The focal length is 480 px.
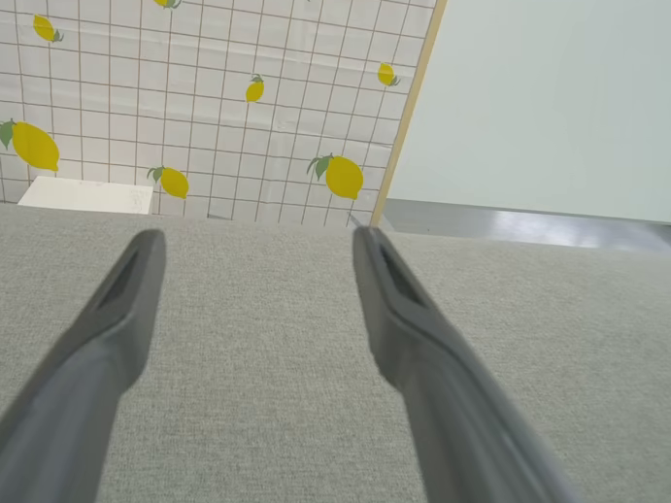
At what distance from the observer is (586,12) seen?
3.547ft

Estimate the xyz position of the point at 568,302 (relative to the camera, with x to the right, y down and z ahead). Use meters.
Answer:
(0.182, 0.039, 0.419)

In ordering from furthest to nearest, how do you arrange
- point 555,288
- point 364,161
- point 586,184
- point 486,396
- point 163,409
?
point 586,184 > point 364,161 > point 555,288 > point 163,409 > point 486,396

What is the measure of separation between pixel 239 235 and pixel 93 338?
0.329m

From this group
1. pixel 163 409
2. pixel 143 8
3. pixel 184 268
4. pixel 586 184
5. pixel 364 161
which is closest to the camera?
pixel 163 409

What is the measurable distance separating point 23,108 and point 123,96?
180 millimetres

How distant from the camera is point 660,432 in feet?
1.021

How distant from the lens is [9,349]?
0.753ft

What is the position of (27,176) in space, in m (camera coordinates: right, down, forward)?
(-0.580, -0.141, 0.799)

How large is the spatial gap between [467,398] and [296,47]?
824 mm

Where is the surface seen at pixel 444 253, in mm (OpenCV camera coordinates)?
(96, 1, 455)

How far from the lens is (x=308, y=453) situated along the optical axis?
23.1 centimetres

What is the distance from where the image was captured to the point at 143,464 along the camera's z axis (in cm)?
20.2

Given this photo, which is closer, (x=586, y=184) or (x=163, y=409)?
(x=163, y=409)

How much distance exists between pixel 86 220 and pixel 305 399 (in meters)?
0.239

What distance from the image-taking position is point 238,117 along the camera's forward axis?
84.2cm

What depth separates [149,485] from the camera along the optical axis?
196mm

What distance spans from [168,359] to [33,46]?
0.709 m

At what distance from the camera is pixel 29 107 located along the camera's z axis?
0.731 m

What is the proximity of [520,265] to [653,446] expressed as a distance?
0.194m

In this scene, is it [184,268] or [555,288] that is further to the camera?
[555,288]

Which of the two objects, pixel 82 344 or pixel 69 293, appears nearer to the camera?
pixel 82 344

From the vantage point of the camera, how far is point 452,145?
1188 mm
